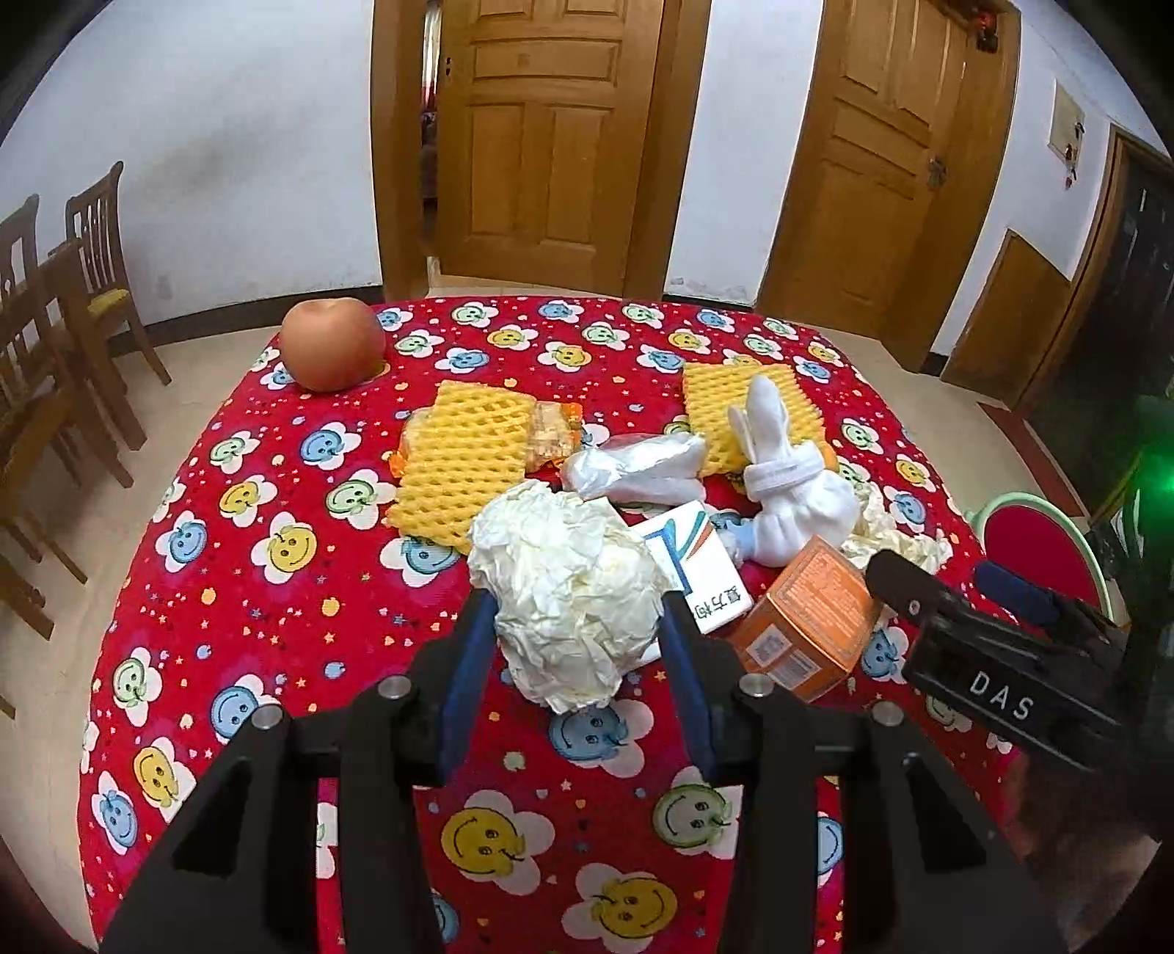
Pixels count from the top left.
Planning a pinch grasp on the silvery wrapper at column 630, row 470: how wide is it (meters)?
0.033 m
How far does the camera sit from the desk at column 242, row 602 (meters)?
0.163 m
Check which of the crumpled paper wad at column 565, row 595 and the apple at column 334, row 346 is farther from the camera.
the apple
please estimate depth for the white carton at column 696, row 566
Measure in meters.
0.166 m
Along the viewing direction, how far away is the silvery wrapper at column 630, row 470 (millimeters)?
205 mm
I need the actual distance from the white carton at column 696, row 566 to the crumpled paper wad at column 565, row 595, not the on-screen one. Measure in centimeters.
7.7 cm
